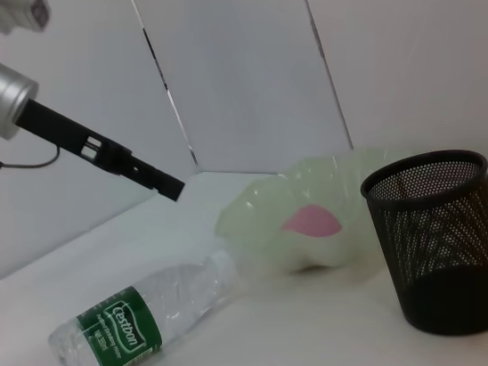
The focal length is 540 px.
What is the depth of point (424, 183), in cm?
40.6
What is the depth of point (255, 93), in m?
0.802
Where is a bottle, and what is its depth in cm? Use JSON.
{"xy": [112, 337], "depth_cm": 44.3}
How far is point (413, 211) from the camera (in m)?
0.344
